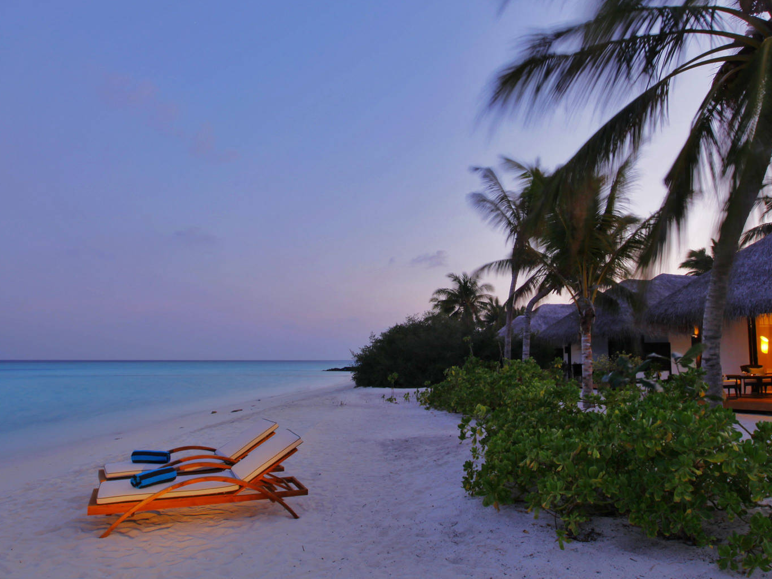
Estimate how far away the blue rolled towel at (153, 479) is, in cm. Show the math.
Opposite edges: (130, 483), (177, 471)
Physical span ≈ 32.8 cm
Span in the image = √((177 − 130)² + (483 − 471)²) = 49 px
Focal length ≈ 500 px
Distance from the camera = focal length × physical span ÷ span in the image = 500 × 32.8 ÷ 49 = 334.7 cm
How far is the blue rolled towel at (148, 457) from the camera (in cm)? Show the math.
Opposite edges: (130, 456), (170, 457)
Physical span ≈ 32.9 cm
Span in the image = √((170 − 130)² + (457 − 456)²) = 40 px
Distance from the camera = focal length × physical span ÷ span in the image = 500 × 32.9 ÷ 40 = 411.2 cm
